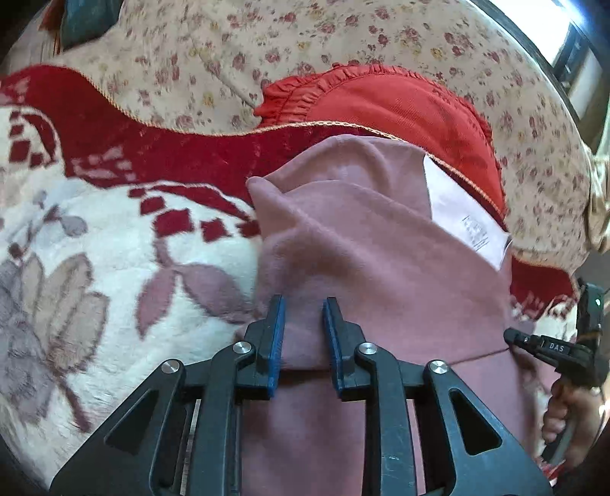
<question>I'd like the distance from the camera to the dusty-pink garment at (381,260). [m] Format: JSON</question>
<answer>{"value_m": 0.154}</answer>
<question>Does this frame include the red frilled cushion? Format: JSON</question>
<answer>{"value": true}</answer>
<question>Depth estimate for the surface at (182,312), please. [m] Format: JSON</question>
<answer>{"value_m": 0.119}</answer>
